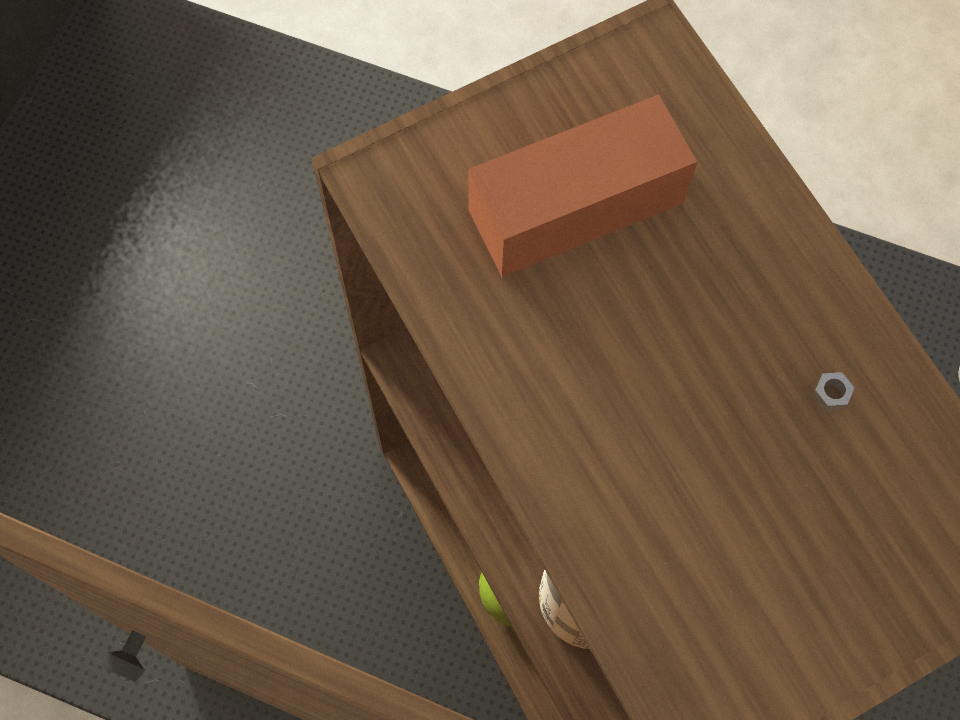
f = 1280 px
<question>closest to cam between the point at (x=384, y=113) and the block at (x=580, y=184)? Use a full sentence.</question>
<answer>Between the point at (x=384, y=113) and the block at (x=580, y=184), the lens is nearest to the block at (x=580, y=184).</answer>
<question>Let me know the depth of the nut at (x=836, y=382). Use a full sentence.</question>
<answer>The camera sees the nut at (x=836, y=382) at a depth of 2.0 feet.</answer>
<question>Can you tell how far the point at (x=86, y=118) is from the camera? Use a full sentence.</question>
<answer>The point at (x=86, y=118) is at a depth of 4.1 feet.</answer>
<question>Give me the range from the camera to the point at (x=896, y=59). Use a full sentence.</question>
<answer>In camera coordinates, the point at (x=896, y=59) has a depth of 6.8 feet.</answer>
